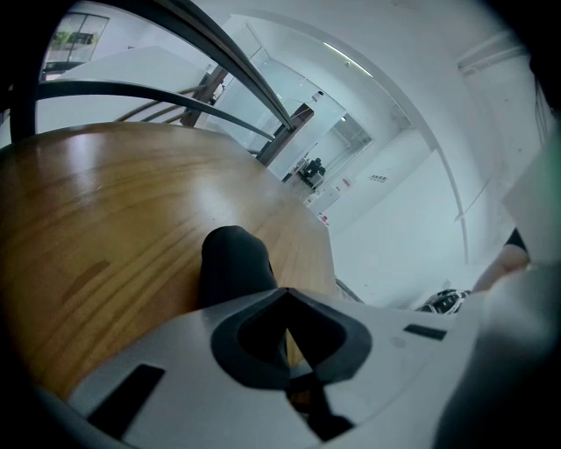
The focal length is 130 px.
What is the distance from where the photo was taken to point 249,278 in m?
0.109

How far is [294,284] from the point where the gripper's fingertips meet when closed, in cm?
10.7

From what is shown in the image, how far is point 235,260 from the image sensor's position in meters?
0.113

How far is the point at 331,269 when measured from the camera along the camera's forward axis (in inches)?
13.32

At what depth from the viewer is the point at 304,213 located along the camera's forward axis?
48.0 cm

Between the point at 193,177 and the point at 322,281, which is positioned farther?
the point at 322,281

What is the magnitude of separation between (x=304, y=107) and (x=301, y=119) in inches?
5.45

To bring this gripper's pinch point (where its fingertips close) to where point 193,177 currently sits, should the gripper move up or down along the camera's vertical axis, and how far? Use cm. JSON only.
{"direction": "up", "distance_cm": 13.5}

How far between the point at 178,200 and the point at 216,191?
0.250 feet

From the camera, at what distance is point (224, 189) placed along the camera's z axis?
241mm

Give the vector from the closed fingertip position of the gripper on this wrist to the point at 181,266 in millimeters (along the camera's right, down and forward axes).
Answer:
(-110, -12, 0)

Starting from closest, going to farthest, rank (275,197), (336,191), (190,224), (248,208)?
(190,224), (248,208), (275,197), (336,191)

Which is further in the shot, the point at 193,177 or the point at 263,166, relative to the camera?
the point at 263,166

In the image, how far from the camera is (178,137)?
23.5 centimetres

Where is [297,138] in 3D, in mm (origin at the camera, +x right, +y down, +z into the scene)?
(342, -2048, 2851)

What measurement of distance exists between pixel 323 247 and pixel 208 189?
343mm

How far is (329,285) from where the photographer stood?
0.911 feet

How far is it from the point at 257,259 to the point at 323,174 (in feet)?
17.123

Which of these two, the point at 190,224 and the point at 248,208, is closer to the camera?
the point at 190,224

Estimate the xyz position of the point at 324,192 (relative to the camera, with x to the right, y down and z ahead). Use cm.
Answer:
(82.2, -63.2, 252.7)

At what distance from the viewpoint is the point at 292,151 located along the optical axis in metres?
2.993

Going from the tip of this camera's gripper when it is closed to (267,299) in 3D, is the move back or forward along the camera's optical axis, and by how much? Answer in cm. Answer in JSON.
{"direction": "back", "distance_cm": 2.5}

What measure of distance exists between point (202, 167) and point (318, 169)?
5103 mm

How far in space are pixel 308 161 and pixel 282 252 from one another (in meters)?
5.149

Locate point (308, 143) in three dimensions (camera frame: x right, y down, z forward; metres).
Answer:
(0.591, -1.931, 2.848)

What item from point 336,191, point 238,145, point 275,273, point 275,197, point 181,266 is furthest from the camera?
point 336,191

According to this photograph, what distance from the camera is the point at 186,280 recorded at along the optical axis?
105 millimetres
